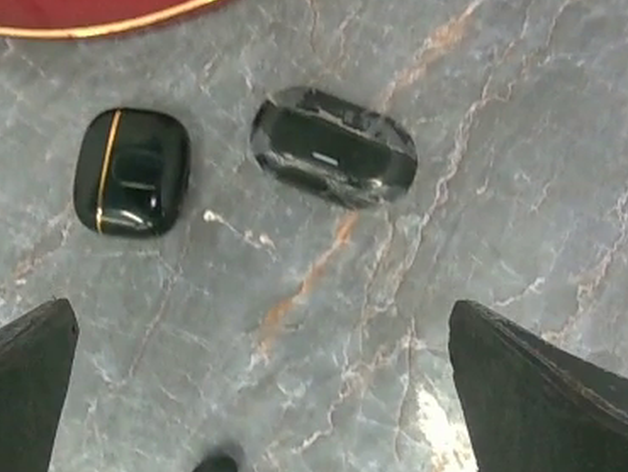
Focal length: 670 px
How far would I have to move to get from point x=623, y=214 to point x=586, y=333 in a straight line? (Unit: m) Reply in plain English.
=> Going straight from point x=623, y=214 to point x=586, y=333 covers 0.050m.
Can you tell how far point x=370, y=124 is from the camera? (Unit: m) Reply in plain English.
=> The picture puts point x=370, y=124 at a depth of 0.255m.
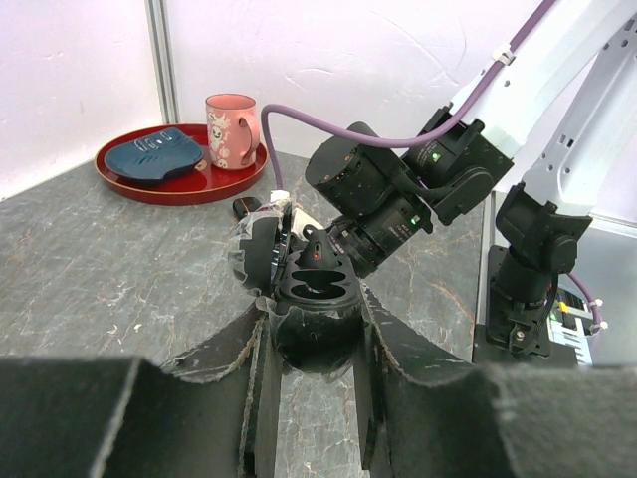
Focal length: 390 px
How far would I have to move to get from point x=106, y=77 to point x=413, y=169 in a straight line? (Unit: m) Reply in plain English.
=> Going straight from point x=106, y=77 to point x=413, y=169 covers 0.684m.
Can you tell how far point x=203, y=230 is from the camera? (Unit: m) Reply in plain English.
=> The picture puts point x=203, y=230 at a depth of 0.576m.
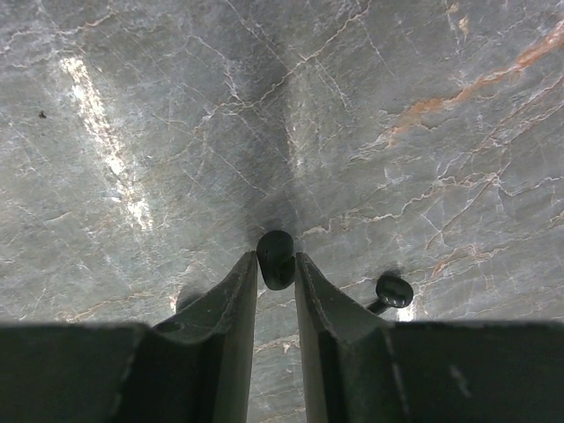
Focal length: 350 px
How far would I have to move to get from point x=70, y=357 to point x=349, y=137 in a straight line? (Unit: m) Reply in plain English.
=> Going straight from point x=70, y=357 to point x=349, y=137 covers 0.124m.
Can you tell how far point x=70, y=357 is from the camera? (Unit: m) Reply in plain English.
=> The picture puts point x=70, y=357 at a depth of 0.032m.
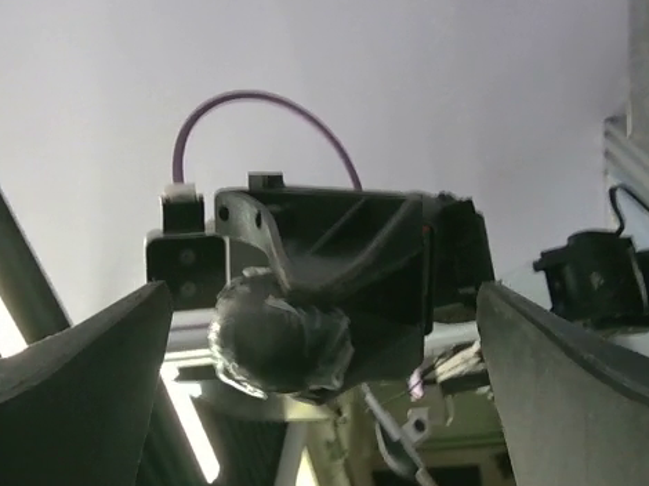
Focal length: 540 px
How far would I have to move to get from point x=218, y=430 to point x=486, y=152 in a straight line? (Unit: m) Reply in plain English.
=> Going straight from point x=218, y=430 to point x=486, y=152 covers 3.616m.
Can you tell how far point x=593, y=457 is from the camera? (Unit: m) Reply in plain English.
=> The picture puts point x=593, y=457 at a depth of 0.086m.
